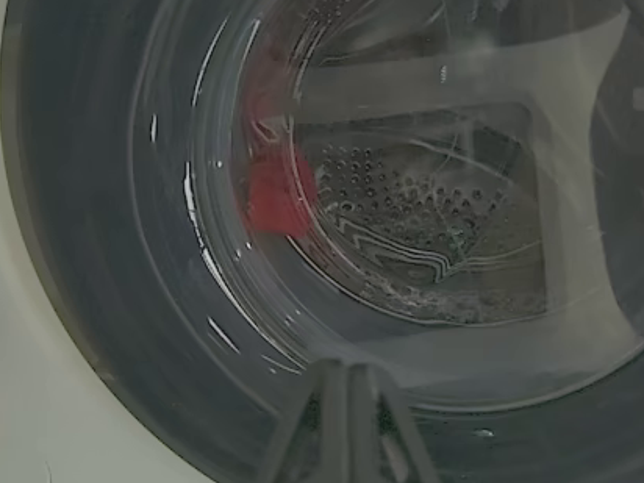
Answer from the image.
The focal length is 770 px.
(1) Is the separation between the spot at pixel column 33, row 89 and the camera under 0.7 metres?
Solution: Yes
(2) Next, the distance between the spot at pixel column 33, row 89 and the spot at pixel column 554, row 418.
Solution: About 0.34 metres
(3) The spot at pixel column 449, row 16 to the spot at pixel column 404, row 113, how far?
Solution: About 0.06 metres
(4) I'm wondering how far the spot at pixel column 386, row 316 is from the spot at pixel column 67, row 89.
Solution: About 0.23 metres
(5) Tell me the distance between the camera and the spot at pixel column 404, row 113.
Solution: About 0.46 metres
(6) What distance separates the spot at pixel column 554, row 418 from the camera?
Solution: About 0.44 metres
